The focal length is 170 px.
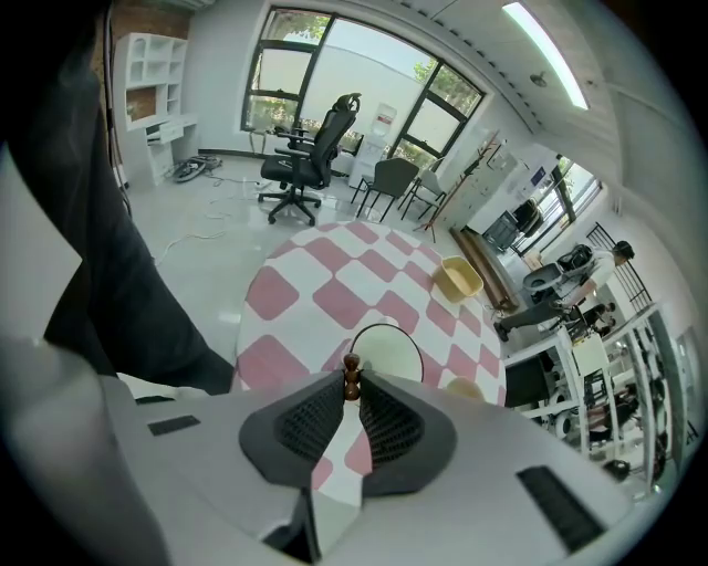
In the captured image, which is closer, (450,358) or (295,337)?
(295,337)

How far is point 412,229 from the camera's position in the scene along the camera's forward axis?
230.6cm

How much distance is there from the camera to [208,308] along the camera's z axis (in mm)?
827

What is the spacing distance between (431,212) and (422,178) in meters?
0.77

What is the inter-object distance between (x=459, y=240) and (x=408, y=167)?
2042 mm

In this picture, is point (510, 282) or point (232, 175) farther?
point (510, 282)

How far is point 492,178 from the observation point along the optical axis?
205.1 cm

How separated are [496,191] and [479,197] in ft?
1.21

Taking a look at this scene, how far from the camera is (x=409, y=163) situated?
1293mm

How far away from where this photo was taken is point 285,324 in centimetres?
23.2

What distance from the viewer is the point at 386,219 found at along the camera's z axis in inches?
86.26

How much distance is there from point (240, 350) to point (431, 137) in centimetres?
359.9

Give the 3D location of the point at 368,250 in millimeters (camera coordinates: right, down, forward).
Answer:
(33, -82, 385)

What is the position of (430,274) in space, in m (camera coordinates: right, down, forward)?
(0.201, -0.028, 0.418)

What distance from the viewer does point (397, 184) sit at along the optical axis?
1518 mm

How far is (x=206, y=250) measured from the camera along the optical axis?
998mm

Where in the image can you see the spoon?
[352,369]

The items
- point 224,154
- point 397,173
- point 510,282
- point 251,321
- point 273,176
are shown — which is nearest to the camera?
point 251,321

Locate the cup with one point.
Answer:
(389, 348)
